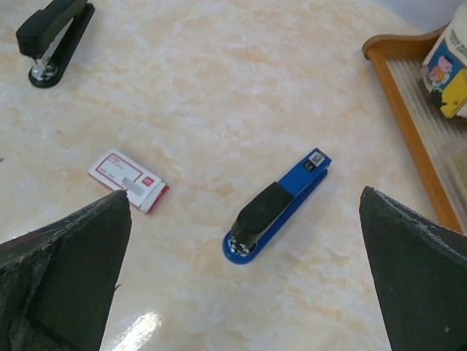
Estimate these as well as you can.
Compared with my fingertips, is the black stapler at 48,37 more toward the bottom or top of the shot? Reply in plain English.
The black stapler at 48,37 is closer to the top edge than the fingertips.
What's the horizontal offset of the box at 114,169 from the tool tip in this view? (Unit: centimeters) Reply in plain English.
Measured left/right from the fingertips, the box at 114,169 sits 14.7 centimeters left.
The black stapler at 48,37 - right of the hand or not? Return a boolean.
False
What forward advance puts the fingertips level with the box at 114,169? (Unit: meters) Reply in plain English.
Ignoring sideways offset, the box at 114,169 is ahead of the fingertips along the approach axis by 0.167 meters.
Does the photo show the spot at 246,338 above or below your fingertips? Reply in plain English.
In the photo, the spot at 246,338 is below the fingertips.
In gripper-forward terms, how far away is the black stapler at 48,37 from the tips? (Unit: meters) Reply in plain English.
The fingertips would draw level with the black stapler at 48,37 after a forward move of 0.301 meters.
